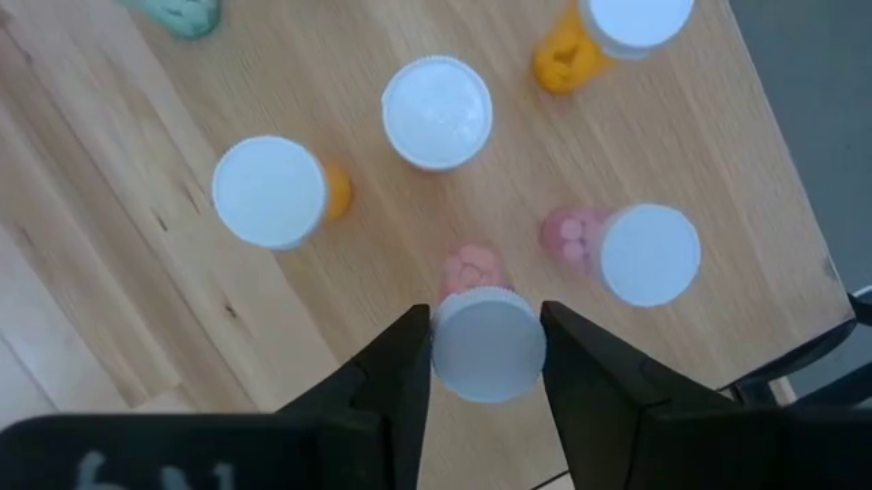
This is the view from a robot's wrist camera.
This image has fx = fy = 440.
Suppose the arm on whichever side of the frame is closer handles the small orange bottle at <606, 31>. Is that the right-side arm?
(1) no
(2) yes
(2)
With y measured upward from the image's bottom edge, is the y of the small orange bottle at <606, 31> greater than the y of the round white cap at <488, 334>?
(1) yes
(2) no
(1)
Picture a shutter sliding up over the image from the bottom. Which gets covered first: the small orange bottle at <606, 31> or the round white cap at <488, 334>?
(1) the round white cap
(2) the small orange bottle
(1)
Would the small orange bottle at <606, 31> be right of centre in a horizontally flipped copy of this image?
(1) yes
(2) no
(2)
